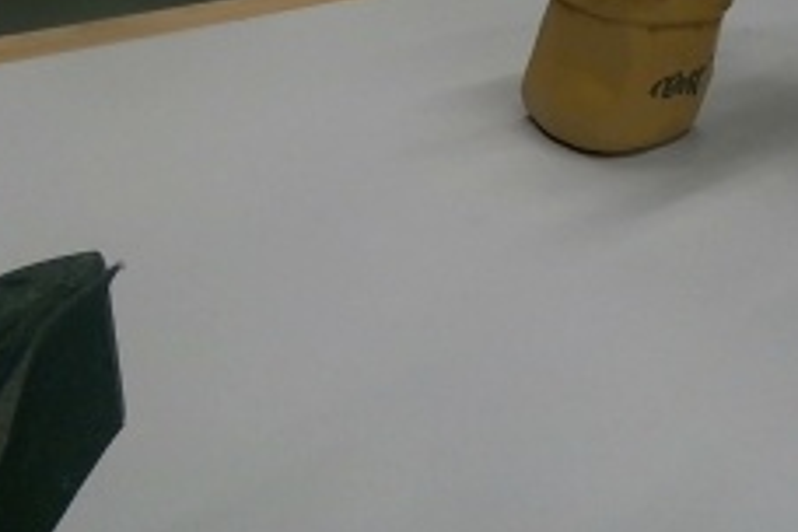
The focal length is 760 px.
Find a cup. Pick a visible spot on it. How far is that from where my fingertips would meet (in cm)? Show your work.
Where the fingertips would meet: pixel (475, 296), depth ≈ 11.4 cm
Cup: pixel (617, 75), depth ≈ 31.4 cm
Ahead = object depth - fingertip depth = 31.4 - 11.4 = 20.0 cm
Right of the fingertips ≈ 7.6 cm
Down from the fingertips ≈ -7.8 cm
Straight-line distance = √(ahead² + right² + down²) = √(20.0² + 7.6² + (-7.8)²) = 22.8 cm
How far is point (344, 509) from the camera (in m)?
0.184
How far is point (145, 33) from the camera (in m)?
0.439
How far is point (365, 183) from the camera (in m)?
0.310
